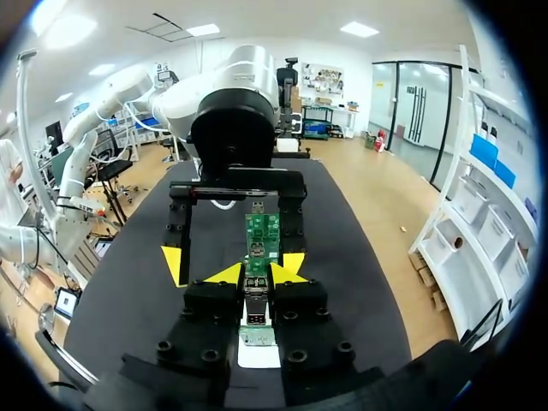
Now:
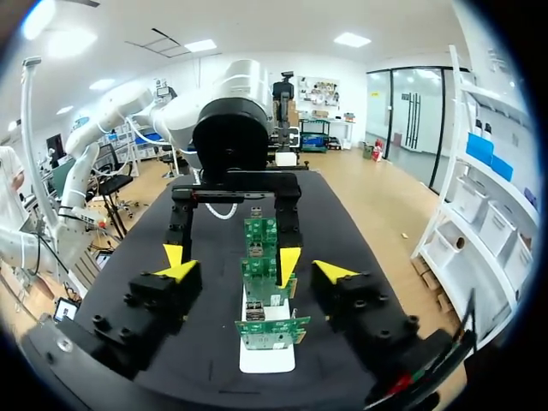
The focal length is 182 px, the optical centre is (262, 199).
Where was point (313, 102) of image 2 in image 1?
[317, 89]
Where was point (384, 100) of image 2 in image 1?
[388, 91]
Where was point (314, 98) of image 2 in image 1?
[318, 86]
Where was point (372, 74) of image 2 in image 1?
[377, 65]
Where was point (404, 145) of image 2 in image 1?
[407, 137]
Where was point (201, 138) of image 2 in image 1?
[200, 133]
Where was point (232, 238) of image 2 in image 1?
[232, 227]
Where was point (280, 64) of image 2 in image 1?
[284, 49]
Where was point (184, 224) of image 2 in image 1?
[182, 225]
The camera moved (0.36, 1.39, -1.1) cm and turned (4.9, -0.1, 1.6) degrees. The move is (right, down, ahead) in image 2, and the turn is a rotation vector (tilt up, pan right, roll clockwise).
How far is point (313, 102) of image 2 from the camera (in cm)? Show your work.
Same point in image 1: (317, 89)
Lens distortion: too large to triangulate
Depth by eye ≈ 365.6 cm
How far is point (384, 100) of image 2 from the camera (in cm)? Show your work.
Same point in image 1: (388, 91)
Lens distortion: too large to triangulate
Depth by eye ≈ 318.0 cm
